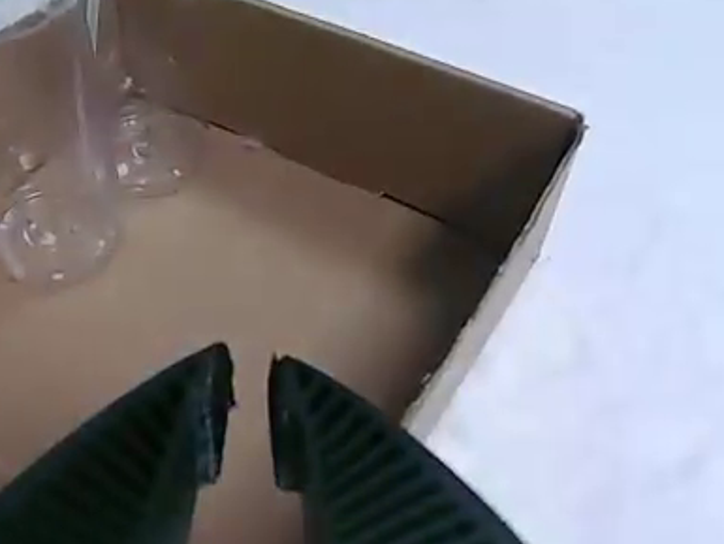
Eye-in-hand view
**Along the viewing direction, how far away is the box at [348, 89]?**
27 centimeters

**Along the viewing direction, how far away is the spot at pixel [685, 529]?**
22 centimeters

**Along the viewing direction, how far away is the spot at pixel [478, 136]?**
25 centimeters

